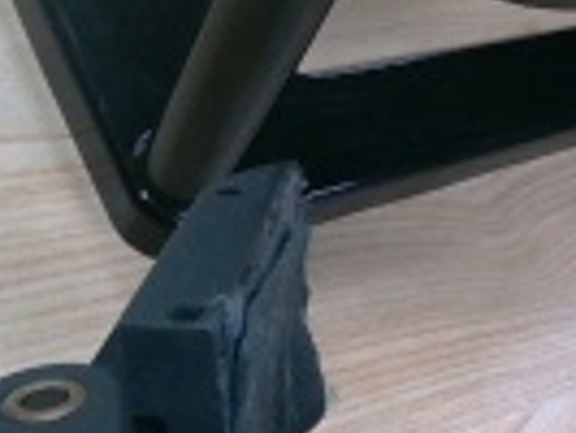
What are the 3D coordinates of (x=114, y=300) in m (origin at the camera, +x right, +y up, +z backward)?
(-0.030, -0.015, -0.176)

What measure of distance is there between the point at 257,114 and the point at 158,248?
0.04m

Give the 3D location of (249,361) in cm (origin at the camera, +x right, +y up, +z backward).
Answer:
(-0.3, -1.3, -8.3)

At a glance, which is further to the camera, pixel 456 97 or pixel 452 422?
pixel 456 97

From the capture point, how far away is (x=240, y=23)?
13.9 cm

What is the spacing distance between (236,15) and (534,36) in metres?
0.12

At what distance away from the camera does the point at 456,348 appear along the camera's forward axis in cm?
19.5

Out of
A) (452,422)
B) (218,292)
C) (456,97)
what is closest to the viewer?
(218,292)

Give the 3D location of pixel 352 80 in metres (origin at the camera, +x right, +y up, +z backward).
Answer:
(0.015, 0.030, -0.210)

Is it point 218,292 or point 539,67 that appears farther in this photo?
point 539,67

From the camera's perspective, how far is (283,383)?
0.10 metres

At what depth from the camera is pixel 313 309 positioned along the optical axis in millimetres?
188

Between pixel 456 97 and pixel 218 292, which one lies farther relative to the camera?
pixel 456 97

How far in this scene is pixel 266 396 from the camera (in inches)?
3.50

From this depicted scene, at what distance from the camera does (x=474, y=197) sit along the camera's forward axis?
0.22m

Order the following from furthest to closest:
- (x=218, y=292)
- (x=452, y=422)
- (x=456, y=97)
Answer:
(x=456, y=97) > (x=452, y=422) > (x=218, y=292)

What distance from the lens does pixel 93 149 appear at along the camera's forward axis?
0.18 metres

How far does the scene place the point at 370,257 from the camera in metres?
0.20

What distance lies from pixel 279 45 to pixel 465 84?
3.64 inches

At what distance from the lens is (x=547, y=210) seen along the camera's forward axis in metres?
0.22

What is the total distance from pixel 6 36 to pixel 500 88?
0.364 feet

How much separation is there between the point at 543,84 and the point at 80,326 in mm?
129
